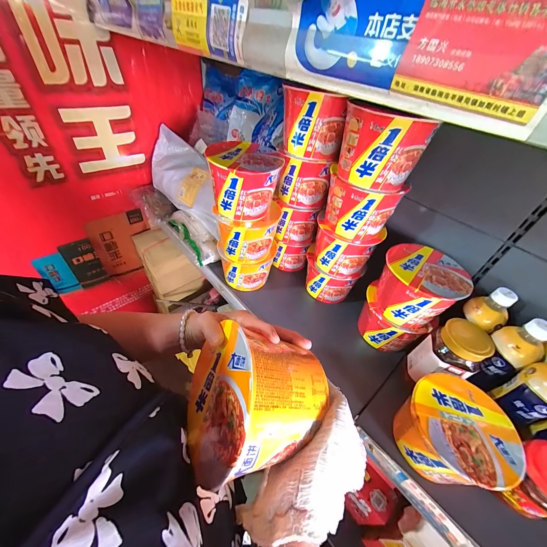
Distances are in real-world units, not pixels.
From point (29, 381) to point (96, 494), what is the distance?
7.9 cm

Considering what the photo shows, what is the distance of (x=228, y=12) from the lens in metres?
0.251

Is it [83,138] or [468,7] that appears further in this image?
[83,138]

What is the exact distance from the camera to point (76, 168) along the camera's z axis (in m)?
0.688

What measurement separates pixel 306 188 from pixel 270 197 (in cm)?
8.7

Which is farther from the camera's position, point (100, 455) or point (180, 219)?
point (180, 219)

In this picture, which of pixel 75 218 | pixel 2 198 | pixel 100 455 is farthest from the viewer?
pixel 75 218

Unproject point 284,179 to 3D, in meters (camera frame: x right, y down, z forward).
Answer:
(0.023, -0.199, 0.516)

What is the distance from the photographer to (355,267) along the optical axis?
0.526 m

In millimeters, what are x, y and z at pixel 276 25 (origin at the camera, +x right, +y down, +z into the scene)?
(2, -219, 216)

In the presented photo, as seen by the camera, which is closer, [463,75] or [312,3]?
[463,75]

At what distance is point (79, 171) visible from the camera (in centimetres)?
69.6

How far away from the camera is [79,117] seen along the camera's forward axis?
0.640 m

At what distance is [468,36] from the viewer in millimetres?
141

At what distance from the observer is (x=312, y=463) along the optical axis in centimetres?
21.3

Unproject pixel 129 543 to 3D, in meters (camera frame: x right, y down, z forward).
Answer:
(-0.082, 0.154, 0.139)

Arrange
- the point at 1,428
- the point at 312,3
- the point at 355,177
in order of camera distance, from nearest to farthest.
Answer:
the point at 1,428, the point at 312,3, the point at 355,177

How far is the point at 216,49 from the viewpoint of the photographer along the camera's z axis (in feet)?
0.928

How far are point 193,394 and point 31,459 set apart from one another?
160mm

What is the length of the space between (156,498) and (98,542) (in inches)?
1.44

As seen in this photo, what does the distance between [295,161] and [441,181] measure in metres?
0.258

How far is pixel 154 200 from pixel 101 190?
0.156 meters

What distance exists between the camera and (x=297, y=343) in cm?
28.6
